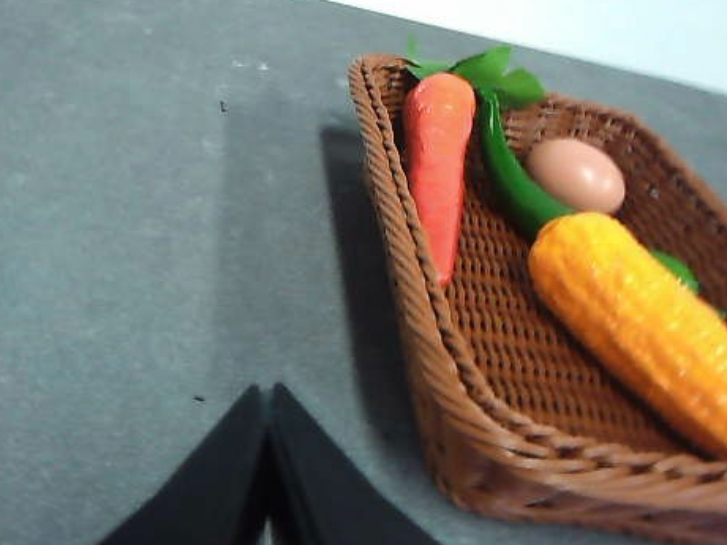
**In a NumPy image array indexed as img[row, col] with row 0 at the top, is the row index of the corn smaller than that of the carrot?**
no

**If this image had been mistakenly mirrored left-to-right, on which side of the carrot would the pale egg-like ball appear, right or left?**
left

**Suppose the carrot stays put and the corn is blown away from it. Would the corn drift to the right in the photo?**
yes

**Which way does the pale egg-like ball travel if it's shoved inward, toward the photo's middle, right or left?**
left

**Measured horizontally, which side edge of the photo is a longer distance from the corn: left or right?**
left

